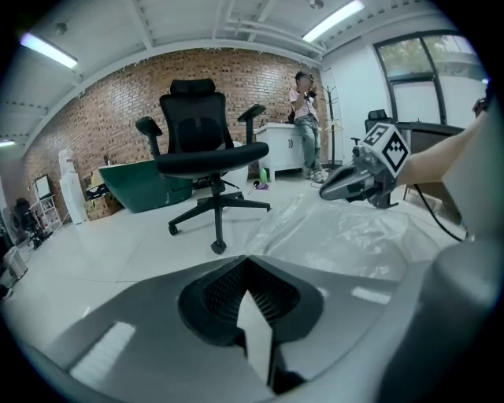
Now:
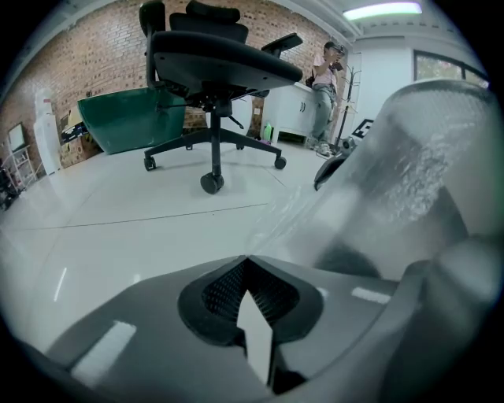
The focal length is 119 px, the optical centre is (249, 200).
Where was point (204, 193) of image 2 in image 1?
[214, 254]
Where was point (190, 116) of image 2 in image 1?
hidden
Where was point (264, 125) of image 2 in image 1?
[261, 169]
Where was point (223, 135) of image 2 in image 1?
[223, 203]
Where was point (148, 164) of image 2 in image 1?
[172, 230]
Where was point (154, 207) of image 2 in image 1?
[184, 267]
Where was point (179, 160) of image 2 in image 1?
[194, 224]
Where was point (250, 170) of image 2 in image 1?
[247, 226]
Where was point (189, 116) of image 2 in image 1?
hidden
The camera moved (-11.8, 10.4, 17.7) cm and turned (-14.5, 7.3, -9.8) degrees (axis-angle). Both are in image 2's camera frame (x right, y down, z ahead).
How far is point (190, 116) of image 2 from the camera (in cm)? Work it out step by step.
Same point in image 1: hidden, so can't triangulate
Estimated depth: about 126.7 cm
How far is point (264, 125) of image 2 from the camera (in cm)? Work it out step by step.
Same point in image 1: (261, 169)
Lens distortion: too large to triangulate
Estimated depth: about 155.4 cm
